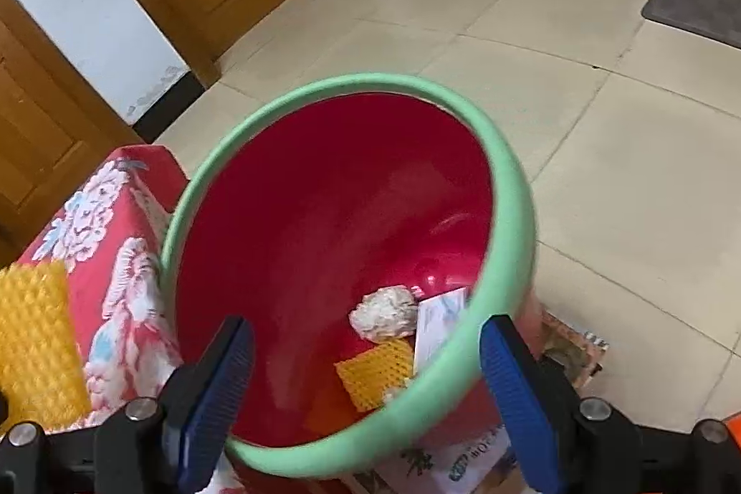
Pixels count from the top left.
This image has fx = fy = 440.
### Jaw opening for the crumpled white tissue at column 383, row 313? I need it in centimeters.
7.2 cm

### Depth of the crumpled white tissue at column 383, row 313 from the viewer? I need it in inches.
16.5 in

